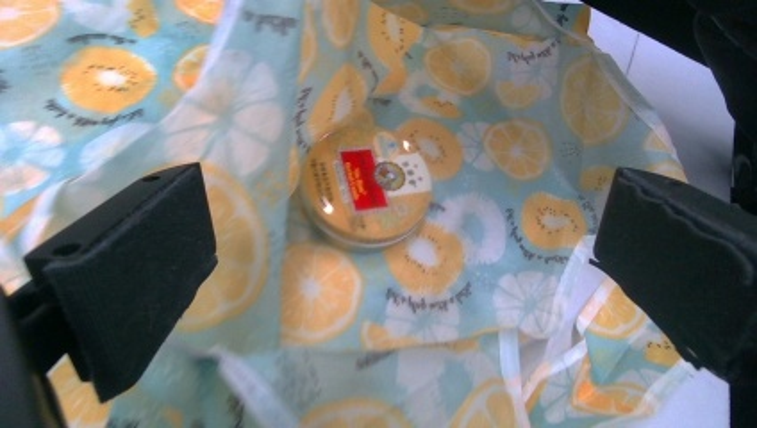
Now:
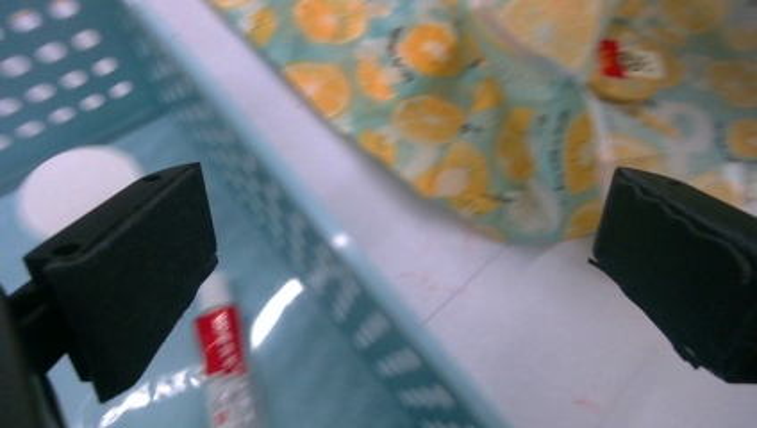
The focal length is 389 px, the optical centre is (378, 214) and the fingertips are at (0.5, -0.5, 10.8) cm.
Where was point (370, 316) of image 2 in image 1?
out of view
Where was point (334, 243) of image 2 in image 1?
out of view
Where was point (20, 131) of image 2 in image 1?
out of view
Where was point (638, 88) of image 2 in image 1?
[401, 216]
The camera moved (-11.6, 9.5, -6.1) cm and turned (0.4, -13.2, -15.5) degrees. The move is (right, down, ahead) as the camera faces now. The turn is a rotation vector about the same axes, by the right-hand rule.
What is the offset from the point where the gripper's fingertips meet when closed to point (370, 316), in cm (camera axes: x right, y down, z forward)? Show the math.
Match in image 1: out of view, so can't triangulate
Depth by eye ~ 13.1 cm
Right of the camera = (x - centre x) * depth / focal length = (370 - 378) * 13.1 / 389 = -0.3 cm
Down from the camera = (y - centre y) * depth / focal length = (316 - 214) * 13.1 / 389 = 3.4 cm
From the fingertips = (right, down, depth) - fingertips = (-0.3, 3.4, 13.1) - (0.5, -0.5, 10.8) = (-0.8, 3.9, 2.3) cm
Would closing now pinch that exact spot? no
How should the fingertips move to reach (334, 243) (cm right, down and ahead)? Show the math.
Match in image 1: out of view, so can't triangulate
Depth by eye ~ 12.1 cm
Right of the camera = (x - centre x) * depth / focal length = (334 - 378) * 12.1 / 389 = -1.4 cm
Down from the camera = (y - centre y) * depth / focal length = (243 - 214) * 12.1 / 389 = 0.9 cm
From the fingertips = (right, down, depth) - fingertips = (-1.4, 0.9, 12.1) - (0.5, -0.5, 10.8) = (-1.9, 1.4, 1.3) cm
Would closing now pinch that exact spot? maybe
